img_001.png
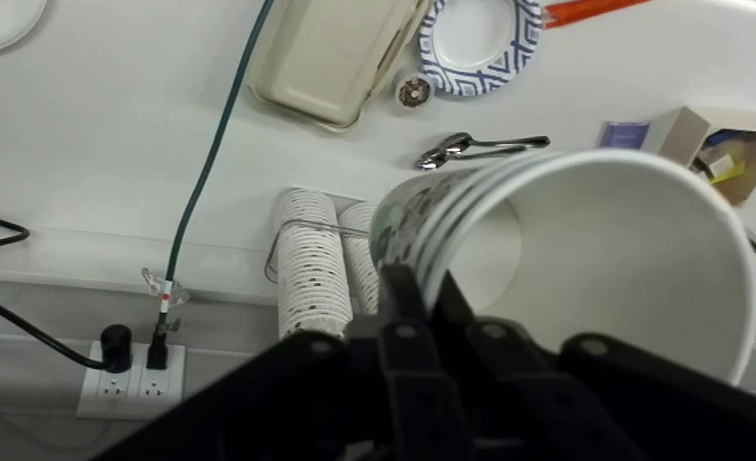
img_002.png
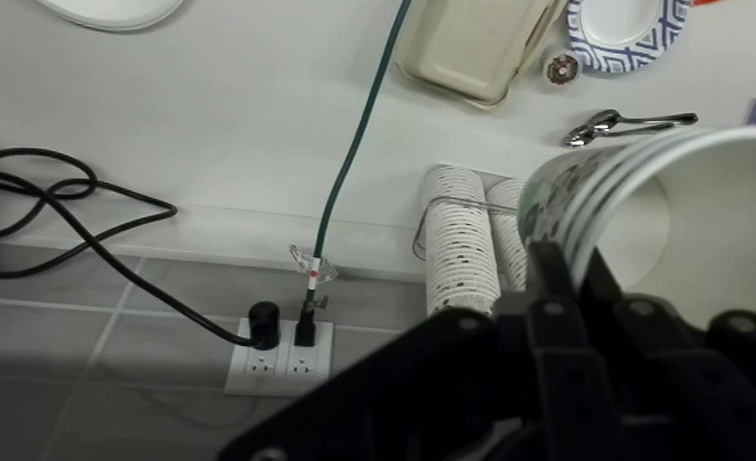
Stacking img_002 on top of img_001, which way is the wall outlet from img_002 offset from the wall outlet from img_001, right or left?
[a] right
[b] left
[a]

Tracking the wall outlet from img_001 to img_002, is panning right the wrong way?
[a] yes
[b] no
[b]

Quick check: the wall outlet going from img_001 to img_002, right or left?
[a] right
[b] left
[a]

